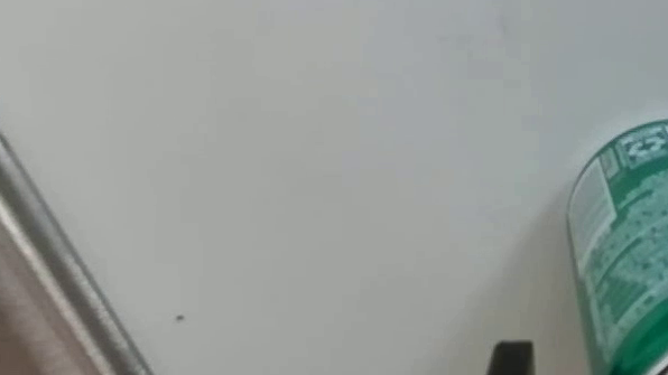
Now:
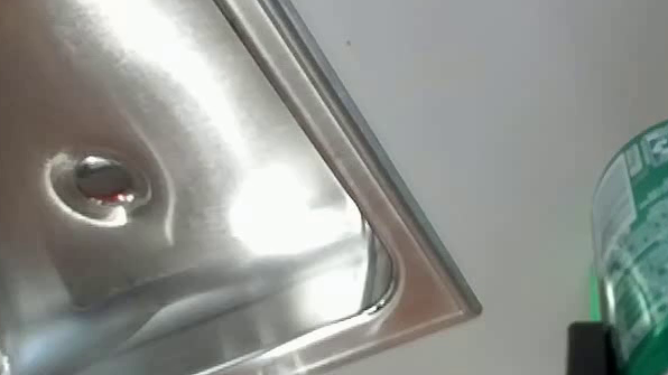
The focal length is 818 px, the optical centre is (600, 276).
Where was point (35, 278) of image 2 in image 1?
out of view
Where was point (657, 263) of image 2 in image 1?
moved
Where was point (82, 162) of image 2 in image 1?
out of view
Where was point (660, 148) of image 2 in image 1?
moved
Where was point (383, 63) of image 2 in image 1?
[246, 360]
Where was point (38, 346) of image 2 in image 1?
out of view
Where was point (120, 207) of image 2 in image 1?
out of view
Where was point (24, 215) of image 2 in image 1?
out of view
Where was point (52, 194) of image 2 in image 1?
out of view
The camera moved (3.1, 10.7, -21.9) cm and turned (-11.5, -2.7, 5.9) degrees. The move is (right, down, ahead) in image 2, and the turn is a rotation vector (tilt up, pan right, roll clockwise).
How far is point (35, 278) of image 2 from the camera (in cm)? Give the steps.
Same point in image 1: out of view, so can't triangulate
Depth by eye: about 63.7 cm
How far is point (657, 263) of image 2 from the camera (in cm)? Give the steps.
Same point in image 1: it moved, so can't triangulate
Depth by eye: about 15.6 cm
